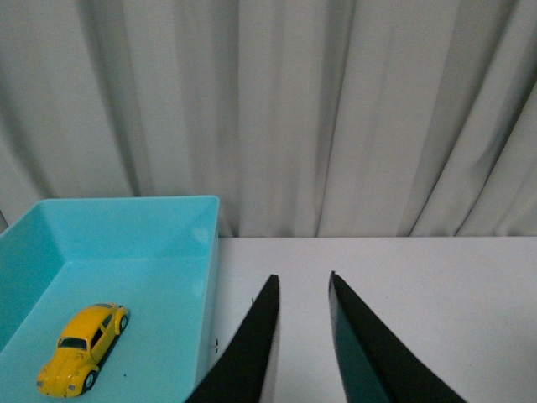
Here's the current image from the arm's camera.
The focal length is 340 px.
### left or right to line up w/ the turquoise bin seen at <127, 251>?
left

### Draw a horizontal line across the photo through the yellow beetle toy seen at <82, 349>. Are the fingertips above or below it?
above

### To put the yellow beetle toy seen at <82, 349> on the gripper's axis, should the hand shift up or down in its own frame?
down

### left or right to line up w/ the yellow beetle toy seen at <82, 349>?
left

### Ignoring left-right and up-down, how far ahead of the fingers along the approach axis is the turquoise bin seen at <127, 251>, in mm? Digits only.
311

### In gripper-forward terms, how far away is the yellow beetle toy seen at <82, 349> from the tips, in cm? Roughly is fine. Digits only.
14

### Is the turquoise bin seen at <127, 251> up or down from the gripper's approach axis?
down

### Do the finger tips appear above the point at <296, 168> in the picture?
no

